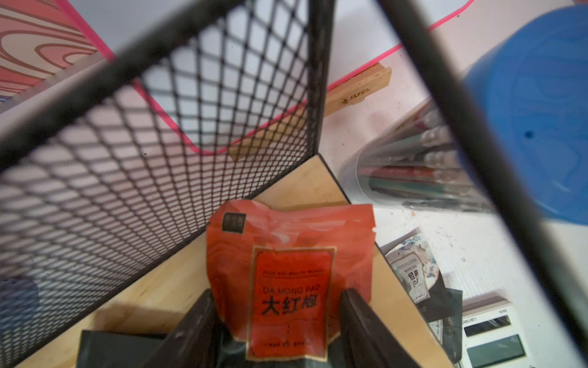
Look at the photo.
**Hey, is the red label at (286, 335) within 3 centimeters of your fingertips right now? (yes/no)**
yes

